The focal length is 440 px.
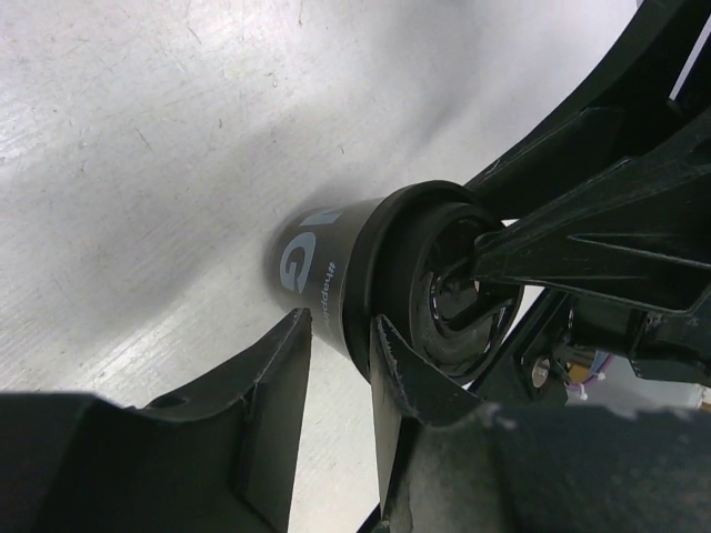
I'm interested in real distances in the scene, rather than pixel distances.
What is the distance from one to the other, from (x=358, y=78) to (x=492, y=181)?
112 millimetres

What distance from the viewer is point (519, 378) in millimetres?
399

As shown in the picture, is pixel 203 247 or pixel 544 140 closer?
pixel 544 140

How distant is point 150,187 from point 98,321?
2.48 inches

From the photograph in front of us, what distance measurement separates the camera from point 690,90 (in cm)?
15.7

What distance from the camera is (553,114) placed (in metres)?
0.176

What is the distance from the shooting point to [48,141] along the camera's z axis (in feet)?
0.554

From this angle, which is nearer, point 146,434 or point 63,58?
point 146,434

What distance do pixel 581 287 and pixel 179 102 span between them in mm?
187

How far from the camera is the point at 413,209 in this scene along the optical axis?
0.161 metres

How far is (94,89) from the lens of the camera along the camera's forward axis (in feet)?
0.576

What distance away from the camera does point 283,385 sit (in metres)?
0.099

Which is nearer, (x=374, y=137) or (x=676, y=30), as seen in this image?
(x=676, y=30)

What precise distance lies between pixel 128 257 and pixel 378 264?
11.5 cm

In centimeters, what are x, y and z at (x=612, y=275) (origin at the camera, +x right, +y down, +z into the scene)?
(9.9, 0.2, 16.6)

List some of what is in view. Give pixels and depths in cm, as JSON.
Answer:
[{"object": "cup", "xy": [334, 268], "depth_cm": 16.7}]

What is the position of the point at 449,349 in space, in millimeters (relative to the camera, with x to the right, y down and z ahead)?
(37, 30, 167)

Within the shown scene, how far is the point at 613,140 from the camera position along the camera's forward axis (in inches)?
6.85
